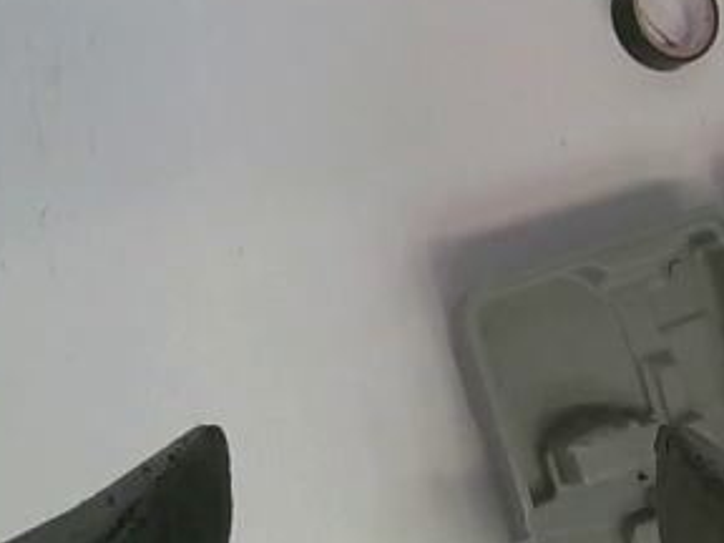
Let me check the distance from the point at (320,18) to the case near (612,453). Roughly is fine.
18 centimetres.
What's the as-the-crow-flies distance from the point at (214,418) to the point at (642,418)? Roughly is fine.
15 centimetres.
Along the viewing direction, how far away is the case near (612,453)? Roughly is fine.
33 centimetres.
